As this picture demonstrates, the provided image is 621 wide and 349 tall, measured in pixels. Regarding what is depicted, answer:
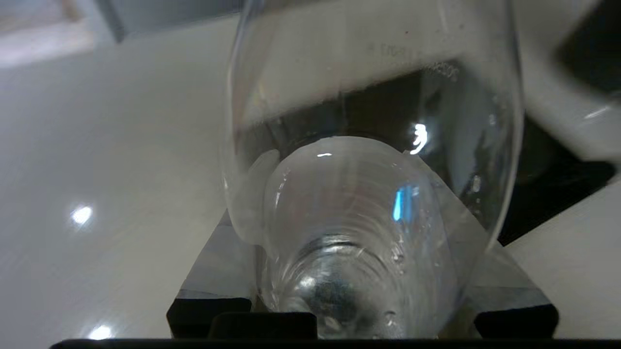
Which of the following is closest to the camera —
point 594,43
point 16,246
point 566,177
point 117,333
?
point 117,333

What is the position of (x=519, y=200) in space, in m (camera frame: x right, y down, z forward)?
(0.227, 0.025, 0.341)

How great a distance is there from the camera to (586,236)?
1.061ft

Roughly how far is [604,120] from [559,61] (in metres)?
0.12

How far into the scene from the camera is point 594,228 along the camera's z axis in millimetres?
328

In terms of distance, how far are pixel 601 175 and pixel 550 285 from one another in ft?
0.55

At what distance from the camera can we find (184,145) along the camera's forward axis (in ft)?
1.25

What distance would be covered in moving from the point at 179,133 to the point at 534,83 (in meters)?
0.51

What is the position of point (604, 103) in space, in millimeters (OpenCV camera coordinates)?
(411, -103, 438)

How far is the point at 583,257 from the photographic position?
311 mm

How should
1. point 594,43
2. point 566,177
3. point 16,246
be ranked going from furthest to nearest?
point 594,43 > point 566,177 > point 16,246

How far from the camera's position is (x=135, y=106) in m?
0.42

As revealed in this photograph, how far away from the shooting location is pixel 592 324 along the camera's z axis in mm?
277

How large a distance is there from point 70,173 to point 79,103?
0.407 feet

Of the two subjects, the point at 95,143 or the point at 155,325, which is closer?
the point at 155,325

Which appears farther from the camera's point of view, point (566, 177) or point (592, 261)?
point (566, 177)

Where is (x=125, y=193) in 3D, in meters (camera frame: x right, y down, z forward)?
(-0.202, 0.017, 0.342)

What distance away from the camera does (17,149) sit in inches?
14.75

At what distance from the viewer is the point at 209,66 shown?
471 millimetres

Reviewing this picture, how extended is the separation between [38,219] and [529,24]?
2.533 ft

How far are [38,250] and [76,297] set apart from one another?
0.07m

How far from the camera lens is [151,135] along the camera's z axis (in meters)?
0.39

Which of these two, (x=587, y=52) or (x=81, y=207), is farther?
(x=587, y=52)
